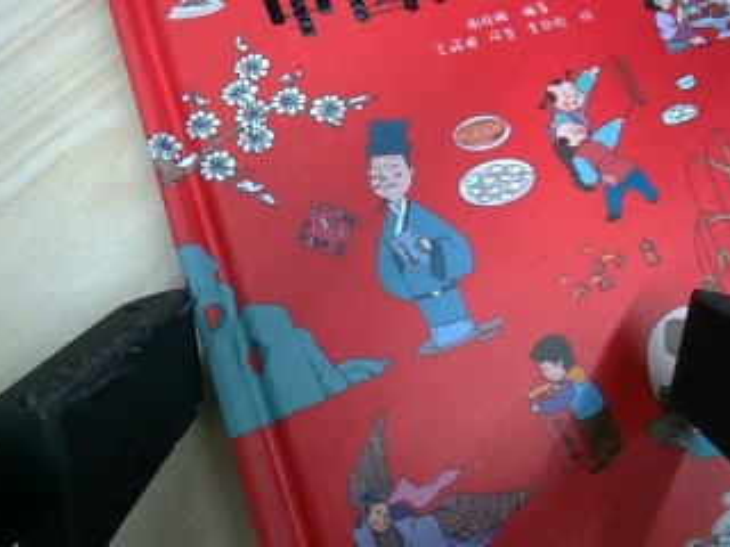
The distance from the camera to the surface at (85,108) is 12 cm.
The distance from the camera to the surface at (425,105) is 10 cm.
The distance from the camera to the surface at (450,502) is 8 cm.
The distance from the camera to the surface at (142,472) is 7 cm.
The distance from the camera to the surface at (664,456) is 8 cm.
The distance from the camera to the surface at (236,213) is 9 cm.
The camera sees the surface at (653,409) at a depth of 9 cm.
As the crow flies, the surface at (85,108) to the surface at (142,472) is 9 cm.
